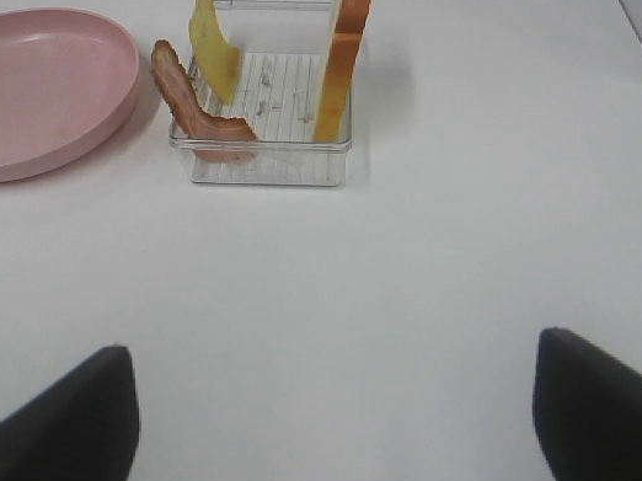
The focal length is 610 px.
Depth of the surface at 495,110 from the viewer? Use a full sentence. The surface at 495,110 lies at roughly 52.8 cm from the camera.
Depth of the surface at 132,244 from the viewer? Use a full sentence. The surface at 132,244 lies at roughly 44.2 cm from the camera.
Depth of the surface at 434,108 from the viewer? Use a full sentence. The surface at 434,108 lies at roughly 52.9 cm from the camera.
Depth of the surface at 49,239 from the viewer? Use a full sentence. The surface at 49,239 lies at roughly 44.6 cm from the camera.
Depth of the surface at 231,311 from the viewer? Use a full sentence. The surface at 231,311 lies at roughly 40.7 cm from the camera.
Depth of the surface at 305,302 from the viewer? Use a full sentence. The surface at 305,302 lies at roughly 41.1 cm from the camera.
